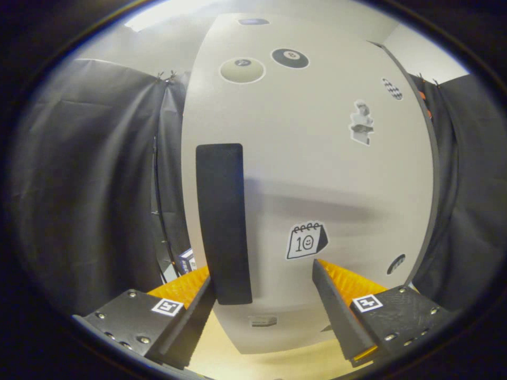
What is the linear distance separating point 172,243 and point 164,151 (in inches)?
21.73

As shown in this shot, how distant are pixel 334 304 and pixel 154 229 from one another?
0.919 m

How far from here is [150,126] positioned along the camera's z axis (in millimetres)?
752

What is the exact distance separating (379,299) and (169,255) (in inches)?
38.33

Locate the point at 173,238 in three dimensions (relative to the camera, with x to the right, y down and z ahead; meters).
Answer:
(-0.423, 0.281, 0.804)

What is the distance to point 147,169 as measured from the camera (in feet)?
2.538

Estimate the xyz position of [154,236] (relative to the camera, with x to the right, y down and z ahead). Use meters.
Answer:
(-0.525, 0.275, 0.774)

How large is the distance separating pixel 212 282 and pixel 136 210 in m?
0.825

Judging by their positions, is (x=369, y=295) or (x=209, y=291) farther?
(x=209, y=291)

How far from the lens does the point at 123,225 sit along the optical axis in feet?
2.127

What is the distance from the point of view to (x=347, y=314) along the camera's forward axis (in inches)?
2.13

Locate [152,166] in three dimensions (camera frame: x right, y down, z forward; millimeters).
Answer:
(-535, -146, 796)

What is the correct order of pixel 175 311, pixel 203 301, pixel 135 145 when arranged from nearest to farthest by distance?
pixel 175 311 < pixel 203 301 < pixel 135 145

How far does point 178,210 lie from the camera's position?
0.797 meters

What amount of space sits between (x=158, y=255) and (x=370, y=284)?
38.14 inches

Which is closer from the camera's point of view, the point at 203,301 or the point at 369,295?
the point at 369,295

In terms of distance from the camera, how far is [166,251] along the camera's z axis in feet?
2.615

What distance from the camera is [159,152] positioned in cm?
79.7

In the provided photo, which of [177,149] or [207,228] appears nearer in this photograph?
[207,228]

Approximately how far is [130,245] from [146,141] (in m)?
0.609

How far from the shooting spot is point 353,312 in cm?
5.4

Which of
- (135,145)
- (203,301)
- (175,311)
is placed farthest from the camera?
(135,145)

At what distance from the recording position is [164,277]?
2.442 feet
